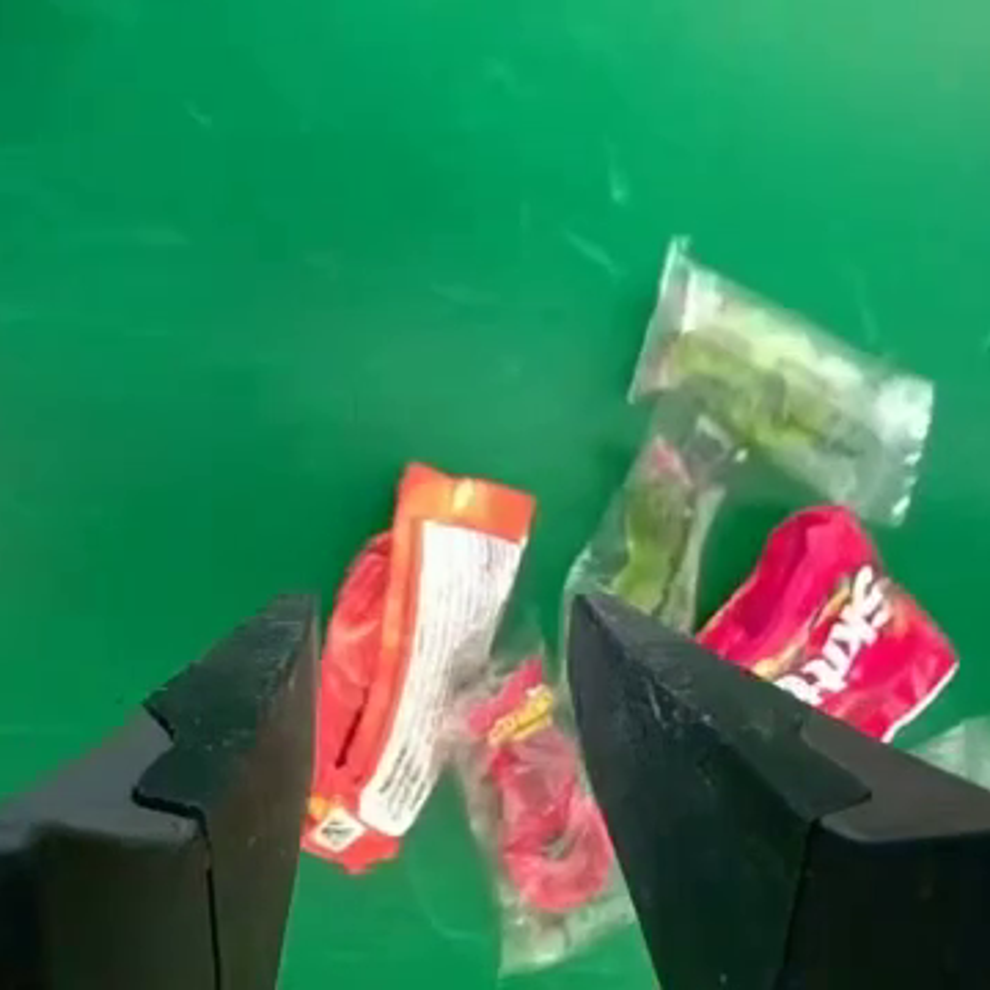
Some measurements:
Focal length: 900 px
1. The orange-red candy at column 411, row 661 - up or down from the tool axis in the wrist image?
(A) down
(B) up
A
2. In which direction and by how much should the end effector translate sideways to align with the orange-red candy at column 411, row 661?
0.5 cm left
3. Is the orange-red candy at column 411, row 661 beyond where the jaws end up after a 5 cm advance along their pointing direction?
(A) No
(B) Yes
B
